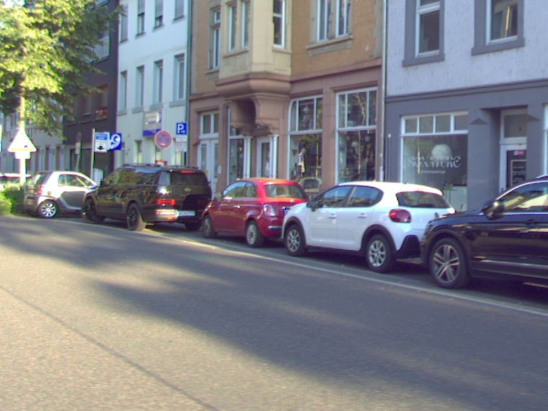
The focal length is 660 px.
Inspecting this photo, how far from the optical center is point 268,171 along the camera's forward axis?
21.2m

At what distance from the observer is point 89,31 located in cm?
2702

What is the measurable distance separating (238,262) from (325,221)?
176cm

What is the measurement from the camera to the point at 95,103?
36.4m

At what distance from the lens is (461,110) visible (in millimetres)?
14621

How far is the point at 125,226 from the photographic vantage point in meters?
18.0

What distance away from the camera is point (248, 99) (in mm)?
21114

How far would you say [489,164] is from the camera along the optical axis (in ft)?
46.7

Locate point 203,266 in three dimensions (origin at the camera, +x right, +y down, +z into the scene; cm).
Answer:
(-117, 101, 1176)

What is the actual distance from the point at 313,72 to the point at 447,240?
11.3 meters

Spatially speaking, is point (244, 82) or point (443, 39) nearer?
point (443, 39)

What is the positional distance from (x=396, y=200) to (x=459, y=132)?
16.0ft

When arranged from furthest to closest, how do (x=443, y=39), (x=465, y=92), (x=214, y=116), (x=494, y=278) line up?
1. (x=214, y=116)
2. (x=443, y=39)
3. (x=465, y=92)
4. (x=494, y=278)

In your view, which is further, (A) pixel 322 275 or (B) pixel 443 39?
(B) pixel 443 39

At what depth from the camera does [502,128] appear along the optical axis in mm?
14310

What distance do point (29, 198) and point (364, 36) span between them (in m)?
12.8

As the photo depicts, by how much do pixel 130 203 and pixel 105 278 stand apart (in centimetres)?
815

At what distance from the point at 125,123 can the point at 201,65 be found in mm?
8381

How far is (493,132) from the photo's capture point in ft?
46.7

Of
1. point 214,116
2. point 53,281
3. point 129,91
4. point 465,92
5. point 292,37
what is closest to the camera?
point 53,281

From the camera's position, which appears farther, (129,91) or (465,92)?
(129,91)

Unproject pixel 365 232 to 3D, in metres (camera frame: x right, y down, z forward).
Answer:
(1.54, 0.44, 10.94)

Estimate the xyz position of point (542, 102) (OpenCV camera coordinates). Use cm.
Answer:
(549, -205, 1274)
